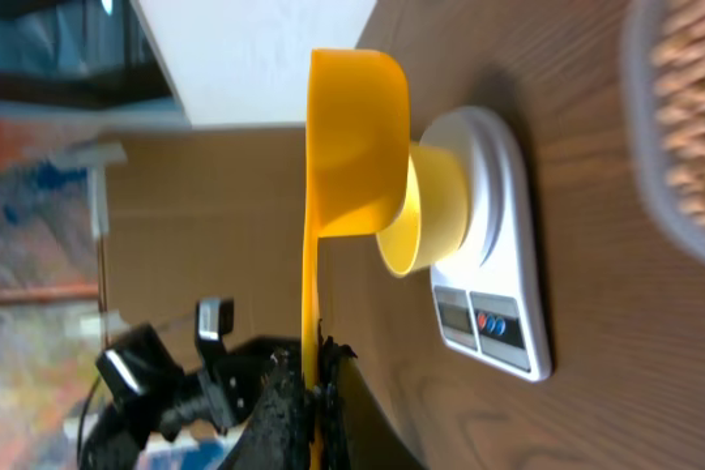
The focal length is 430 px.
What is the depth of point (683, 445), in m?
0.21
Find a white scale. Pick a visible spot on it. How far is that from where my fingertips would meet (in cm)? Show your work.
Where the fingertips would meet: pixel (301, 388), depth ≈ 9.5 cm
White scale: pixel (485, 280), depth ≈ 34.4 cm
Forward = object depth - fingertip depth = 34.4 - 9.5 = 24.9 cm
Right of the fingertips ≈ 14.9 cm
Down from the fingertips ≈ 0.4 cm
Total distance = √(forward² + right² + down²) = √(24.9² + 14.9² + 0.4²) = 29.0 cm
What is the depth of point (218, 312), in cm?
46.4
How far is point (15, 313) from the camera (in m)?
1.09
